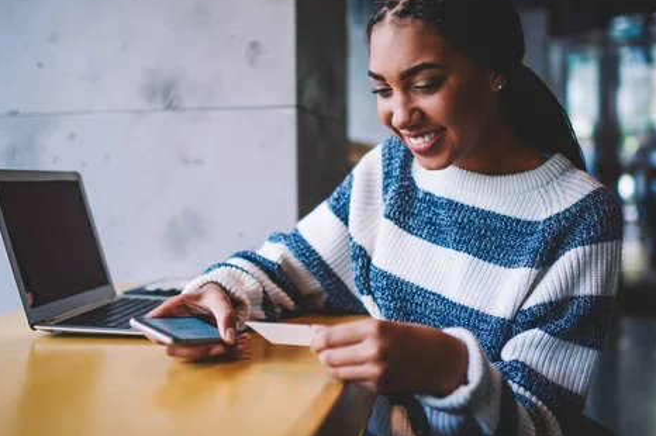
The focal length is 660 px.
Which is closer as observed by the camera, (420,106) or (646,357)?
(420,106)

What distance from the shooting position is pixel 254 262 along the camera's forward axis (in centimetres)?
129

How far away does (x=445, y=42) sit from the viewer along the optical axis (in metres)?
1.02

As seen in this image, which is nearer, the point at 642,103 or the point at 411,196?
the point at 411,196

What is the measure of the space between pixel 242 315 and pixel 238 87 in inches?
33.5

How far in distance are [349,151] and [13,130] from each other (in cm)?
121

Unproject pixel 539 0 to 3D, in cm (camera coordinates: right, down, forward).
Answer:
(257, -264, 797)

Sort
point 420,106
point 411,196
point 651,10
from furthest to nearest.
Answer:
point 651,10, point 411,196, point 420,106

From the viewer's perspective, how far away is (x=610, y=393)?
3265 millimetres

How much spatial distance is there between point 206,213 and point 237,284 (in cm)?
71

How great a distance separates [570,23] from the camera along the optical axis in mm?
8231

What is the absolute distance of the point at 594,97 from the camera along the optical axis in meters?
8.17

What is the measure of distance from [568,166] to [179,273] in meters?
1.16

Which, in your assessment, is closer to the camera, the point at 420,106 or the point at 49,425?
the point at 49,425

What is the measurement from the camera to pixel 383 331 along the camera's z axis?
0.76 metres

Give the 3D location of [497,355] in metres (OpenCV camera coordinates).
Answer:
(0.28, 0.23, 1.10)

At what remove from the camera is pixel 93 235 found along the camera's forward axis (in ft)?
4.79

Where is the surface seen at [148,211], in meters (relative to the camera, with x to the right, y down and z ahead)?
(-0.52, -0.02, 1.89)

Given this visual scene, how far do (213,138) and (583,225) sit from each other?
3.60ft

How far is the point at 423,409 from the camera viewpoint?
34.7 inches

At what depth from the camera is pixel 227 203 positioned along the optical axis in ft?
6.05

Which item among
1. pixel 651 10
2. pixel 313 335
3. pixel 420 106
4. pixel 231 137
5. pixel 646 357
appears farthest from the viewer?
pixel 651 10

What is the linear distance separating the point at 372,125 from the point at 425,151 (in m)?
6.52
